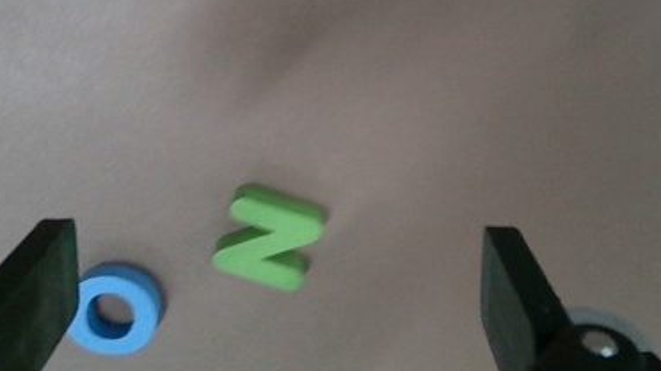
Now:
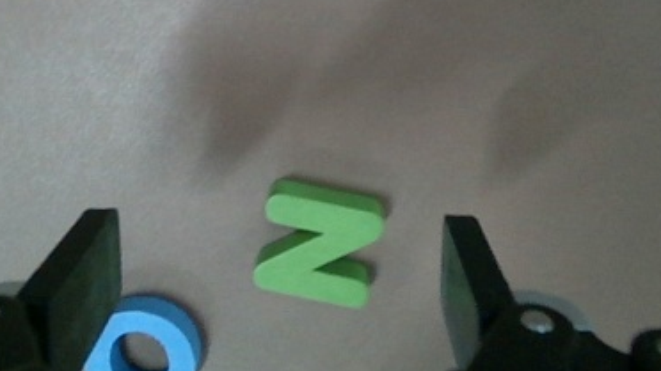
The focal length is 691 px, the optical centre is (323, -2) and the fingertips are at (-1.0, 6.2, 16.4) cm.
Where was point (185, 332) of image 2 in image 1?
[150, 296]
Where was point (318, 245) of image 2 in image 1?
[268, 240]
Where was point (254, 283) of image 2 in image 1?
[212, 264]
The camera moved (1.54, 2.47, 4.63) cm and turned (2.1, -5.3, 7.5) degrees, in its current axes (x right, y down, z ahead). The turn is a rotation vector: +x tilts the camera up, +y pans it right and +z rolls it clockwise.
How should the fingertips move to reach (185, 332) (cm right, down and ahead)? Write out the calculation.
Same point in image 1: (150, 296)
Lens distortion: small
Without the rotation = (150, 296) rotated by (-2.1, 5.3, -7.5) degrees = (256, 337)
Parallax in x = 256 − 185 = 71 px
Pixels from centre = 256 − 323 = -67 px
Depth = (focal length × move right − pixels from centre × move ahead) ÷ parallax = (691 × 1.54 − (-67) × 4.63) ÷ 71 = (1064.14 − (-310.21)) ÷ 71 = 1374.35 ÷ 71 = 19.4 cm
Right of the camera = (x − centre x) × depth ÷ focal length = (185 − 323) × 19.4 ÷ 691 = -3.9 cm
Down from the camera = (y − centre y) × depth ÷ focal length = (332 − (-2)) × 19.4 ÷ 691 = 9.4 cm
From the fingertips = (right, down, depth) − fingertips = (-3.9, 9.4, 19.4) − (-1.0, 6.2, 16.4) = (-2.9, 3.2, 3.0) cm
If I closed now, would that point be between the fingertips? no
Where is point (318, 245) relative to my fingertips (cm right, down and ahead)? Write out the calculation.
Same point in image 1: (268, 240)
Lens distortion: small
Without the rotation = (268, 240) rotated by (-2.1, 5.3, -7.5) degrees = (366, 270)
Parallax in x = 366 − 318 = 48 px
Pixels from centre = 366 − 323 = 43 px
Depth = (focal length × move right − pixels from centre × move ahead) ÷ parallax = (691 × 1.54 − 43 × 4.63) ÷ 48 = (1064.14 − 199.09) ÷ 48 = 865.05 ÷ 48 = 18.0 cm
Right of the camera = (x − centre x) × depth ÷ focal length = (318 − 323) × 18.0 ÷ 691 = -0.1 cm
Down from the camera = (y − centre y) × depth ÷ focal length = (245 − (-2)) × 18.0 ÷ 691 = 6.4 cm
From the fingertips = (right, down, depth) − fingertips = (-0.1, 6.4, 18.0) − (-1.0, 6.2, 16.4) = (0.9, 0.2, 1.6) cm
If I closed now, would that point be between the fingertips? maybe
